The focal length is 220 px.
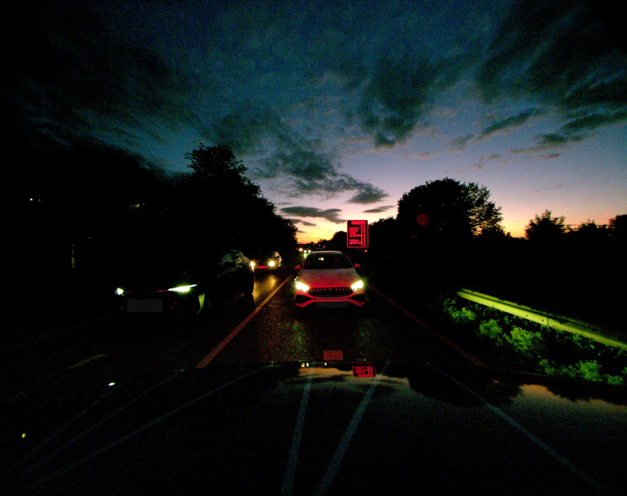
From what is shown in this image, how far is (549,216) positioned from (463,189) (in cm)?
1038

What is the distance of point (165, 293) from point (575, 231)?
7855 cm

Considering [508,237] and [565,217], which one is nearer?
[565,217]

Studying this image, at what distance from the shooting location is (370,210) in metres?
25.8

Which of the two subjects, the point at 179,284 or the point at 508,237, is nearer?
the point at 179,284

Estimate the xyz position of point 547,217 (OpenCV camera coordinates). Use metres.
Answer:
(30.63, -4.28, 29.04)

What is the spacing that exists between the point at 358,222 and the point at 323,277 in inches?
842

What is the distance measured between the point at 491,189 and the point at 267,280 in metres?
32.8

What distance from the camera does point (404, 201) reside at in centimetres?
3925

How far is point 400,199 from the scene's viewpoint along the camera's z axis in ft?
132

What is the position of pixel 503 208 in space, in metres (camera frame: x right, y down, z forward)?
(23.93, -5.33, 27.85)

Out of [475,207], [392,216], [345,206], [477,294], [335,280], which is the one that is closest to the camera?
[477,294]

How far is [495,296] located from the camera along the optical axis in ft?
14.1

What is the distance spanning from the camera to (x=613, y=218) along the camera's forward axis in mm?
58938

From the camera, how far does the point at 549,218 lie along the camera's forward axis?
29642 mm

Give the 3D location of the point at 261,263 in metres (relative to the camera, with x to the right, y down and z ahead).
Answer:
(-3.47, 0.85, 14.43)

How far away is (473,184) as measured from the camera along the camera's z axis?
97.3 ft

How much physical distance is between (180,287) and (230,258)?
223 cm

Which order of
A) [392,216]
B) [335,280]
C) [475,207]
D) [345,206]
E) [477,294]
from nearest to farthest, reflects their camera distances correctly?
[477,294] → [335,280] → [345,206] → [475,207] → [392,216]

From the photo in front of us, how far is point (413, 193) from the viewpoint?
37.7 meters

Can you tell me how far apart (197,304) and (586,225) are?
7540 cm

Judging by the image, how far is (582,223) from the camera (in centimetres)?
4951

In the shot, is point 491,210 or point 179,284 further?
point 491,210
